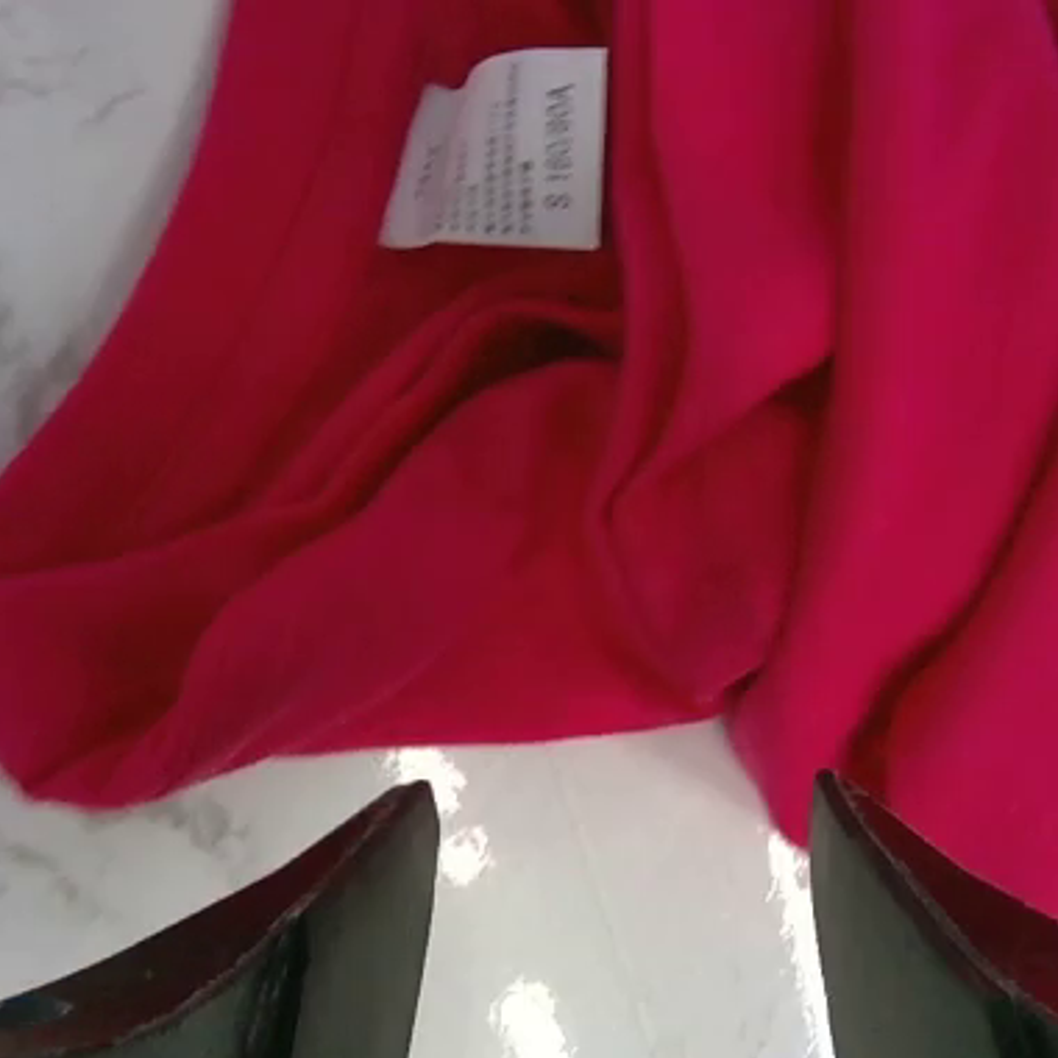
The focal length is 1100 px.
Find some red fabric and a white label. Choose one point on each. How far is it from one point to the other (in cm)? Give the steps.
Red fabric: at (998, 332), depth ≈ 14.4 cm
White label: at (505, 151), depth ≈ 14.5 cm
Difference across the image ≈ 7.0 cm
Depth difference = 14.5 - 14.4 = 0.1 cm
Distance = √(difference across the image² + depth difference²) = √(7.0² + 0.1²) = 7.0 cm
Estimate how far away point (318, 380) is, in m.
0.16
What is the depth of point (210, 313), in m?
0.15
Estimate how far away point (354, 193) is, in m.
0.16
